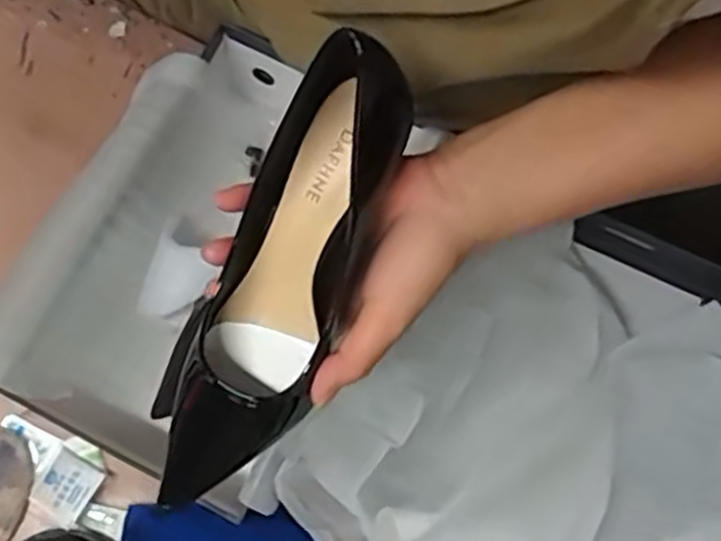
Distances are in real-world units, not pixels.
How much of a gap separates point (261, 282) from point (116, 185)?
155 mm

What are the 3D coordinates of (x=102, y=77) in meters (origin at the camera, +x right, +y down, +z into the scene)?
(-0.212, -0.158, 0.630)

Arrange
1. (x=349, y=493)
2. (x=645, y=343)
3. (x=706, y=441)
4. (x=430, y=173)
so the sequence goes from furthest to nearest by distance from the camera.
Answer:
(x=645, y=343)
(x=706, y=441)
(x=349, y=493)
(x=430, y=173)

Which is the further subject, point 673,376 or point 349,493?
point 673,376

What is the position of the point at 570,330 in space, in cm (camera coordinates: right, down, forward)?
(14.3, 4.2, 56.5)

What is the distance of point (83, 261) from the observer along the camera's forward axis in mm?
504

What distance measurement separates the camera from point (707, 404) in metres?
0.55

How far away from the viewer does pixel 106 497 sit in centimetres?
55.5

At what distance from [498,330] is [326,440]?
15.5cm

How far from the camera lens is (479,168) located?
0.38 metres

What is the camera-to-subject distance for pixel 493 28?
13.52 inches

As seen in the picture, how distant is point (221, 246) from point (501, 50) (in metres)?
0.17

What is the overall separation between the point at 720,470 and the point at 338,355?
0.28m

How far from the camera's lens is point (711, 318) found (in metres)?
0.58

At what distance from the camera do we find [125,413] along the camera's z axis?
22.08 inches

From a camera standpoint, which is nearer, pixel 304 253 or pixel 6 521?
pixel 304 253

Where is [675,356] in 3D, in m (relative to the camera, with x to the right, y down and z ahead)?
(0.217, 0.060, 0.576)

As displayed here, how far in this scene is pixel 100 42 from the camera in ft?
2.09

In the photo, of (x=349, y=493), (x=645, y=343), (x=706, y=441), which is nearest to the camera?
(x=349, y=493)

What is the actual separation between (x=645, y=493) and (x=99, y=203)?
399 millimetres

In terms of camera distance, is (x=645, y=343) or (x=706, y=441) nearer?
(x=706, y=441)

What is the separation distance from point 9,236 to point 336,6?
1.123 ft

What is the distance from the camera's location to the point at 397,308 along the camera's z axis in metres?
0.38
